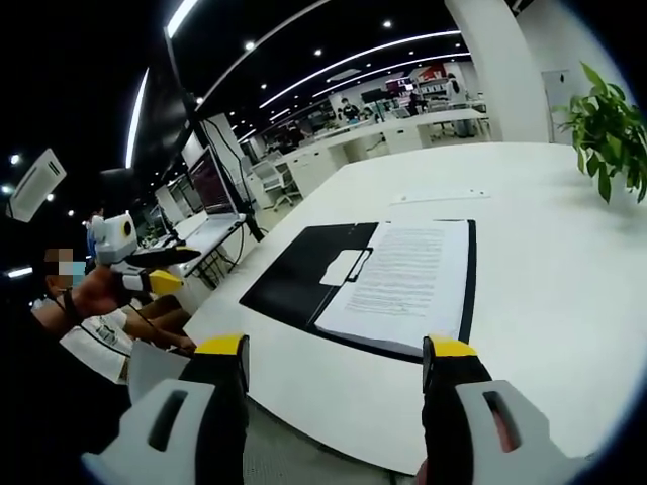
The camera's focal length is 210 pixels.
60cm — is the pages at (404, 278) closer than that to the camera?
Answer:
yes
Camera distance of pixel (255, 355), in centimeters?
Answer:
33.0cm
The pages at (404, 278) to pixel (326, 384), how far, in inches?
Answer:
8.2in
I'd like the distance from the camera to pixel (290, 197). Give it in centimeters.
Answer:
359.0cm
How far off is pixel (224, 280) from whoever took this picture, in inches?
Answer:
24.3in
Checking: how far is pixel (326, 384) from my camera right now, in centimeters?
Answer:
24.8cm
